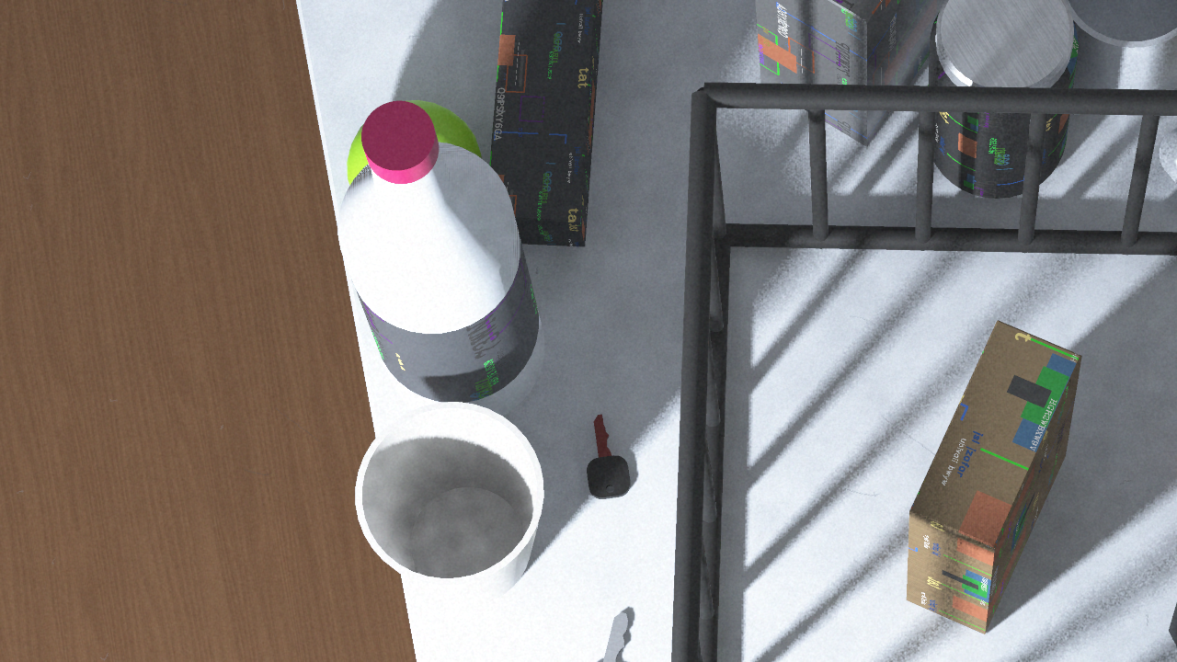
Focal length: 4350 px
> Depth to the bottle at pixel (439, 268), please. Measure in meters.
Around 1.84 metres
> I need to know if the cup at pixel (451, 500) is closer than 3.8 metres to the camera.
Yep
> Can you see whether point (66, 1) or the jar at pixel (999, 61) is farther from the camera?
Point (66, 1)
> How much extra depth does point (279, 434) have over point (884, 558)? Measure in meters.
Around 0.72 metres
